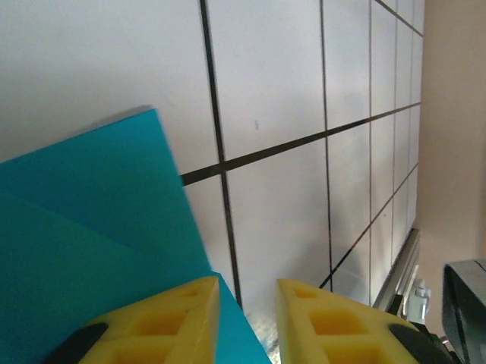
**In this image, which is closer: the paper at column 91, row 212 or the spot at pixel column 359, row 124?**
The paper at column 91, row 212

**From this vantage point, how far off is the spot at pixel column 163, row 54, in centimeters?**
9.0 centimeters

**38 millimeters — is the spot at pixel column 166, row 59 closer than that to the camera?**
No

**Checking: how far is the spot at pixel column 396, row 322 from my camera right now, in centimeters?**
6.5 centimeters

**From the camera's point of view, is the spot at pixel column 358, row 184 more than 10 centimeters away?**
Yes

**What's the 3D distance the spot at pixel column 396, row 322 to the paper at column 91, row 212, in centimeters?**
7.5 centimeters

